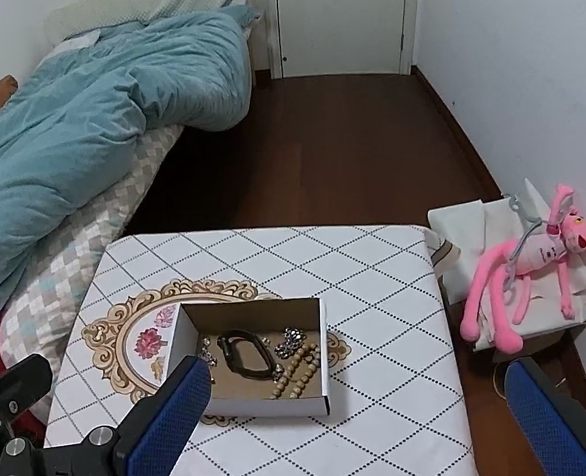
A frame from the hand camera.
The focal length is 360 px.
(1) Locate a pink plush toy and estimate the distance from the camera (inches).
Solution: 527,270, 28 inches
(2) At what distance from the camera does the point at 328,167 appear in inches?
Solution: Approximately 57 inches
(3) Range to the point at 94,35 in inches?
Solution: Approximately 67 inches
